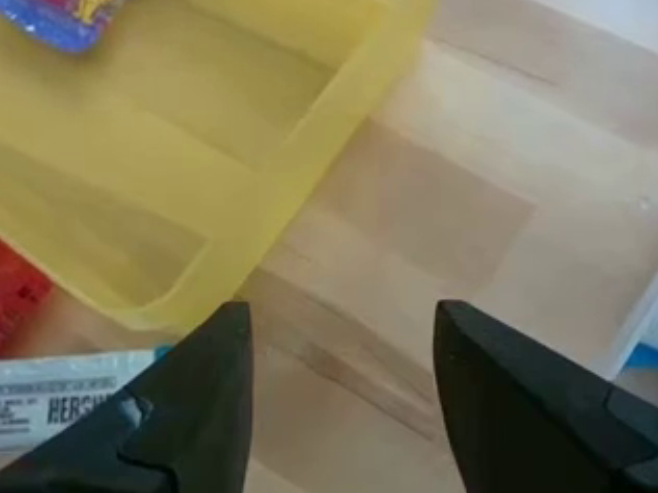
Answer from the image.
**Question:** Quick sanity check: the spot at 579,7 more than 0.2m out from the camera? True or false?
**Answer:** true

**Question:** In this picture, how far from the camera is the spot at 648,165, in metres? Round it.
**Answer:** about 0.26m

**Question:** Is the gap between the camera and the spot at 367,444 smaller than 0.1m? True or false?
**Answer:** false

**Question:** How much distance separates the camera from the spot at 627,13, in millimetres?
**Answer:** about 287mm

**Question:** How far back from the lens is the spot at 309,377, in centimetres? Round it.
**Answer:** about 24cm

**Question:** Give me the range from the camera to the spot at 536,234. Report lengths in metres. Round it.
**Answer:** about 0.25m

